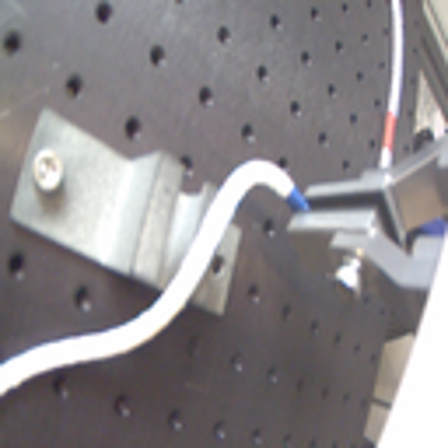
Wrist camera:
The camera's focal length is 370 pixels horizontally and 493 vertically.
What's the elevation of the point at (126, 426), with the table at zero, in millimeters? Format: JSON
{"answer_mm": 0}
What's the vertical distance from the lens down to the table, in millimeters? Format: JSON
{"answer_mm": 123}
